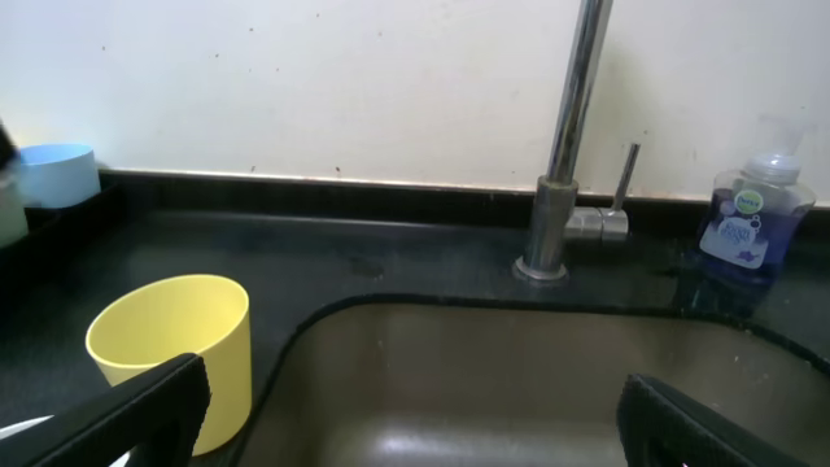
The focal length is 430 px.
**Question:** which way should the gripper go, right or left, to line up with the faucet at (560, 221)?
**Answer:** right

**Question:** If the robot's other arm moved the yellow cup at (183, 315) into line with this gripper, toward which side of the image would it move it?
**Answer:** right

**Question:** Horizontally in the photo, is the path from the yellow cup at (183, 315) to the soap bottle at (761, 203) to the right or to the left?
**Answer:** right

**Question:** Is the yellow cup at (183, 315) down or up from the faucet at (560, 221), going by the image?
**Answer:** down

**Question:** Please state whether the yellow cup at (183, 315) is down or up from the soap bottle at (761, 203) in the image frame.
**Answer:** down

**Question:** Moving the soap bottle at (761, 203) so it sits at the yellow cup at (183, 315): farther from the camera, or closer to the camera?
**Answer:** closer

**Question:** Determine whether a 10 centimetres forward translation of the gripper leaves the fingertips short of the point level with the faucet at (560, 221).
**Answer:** yes

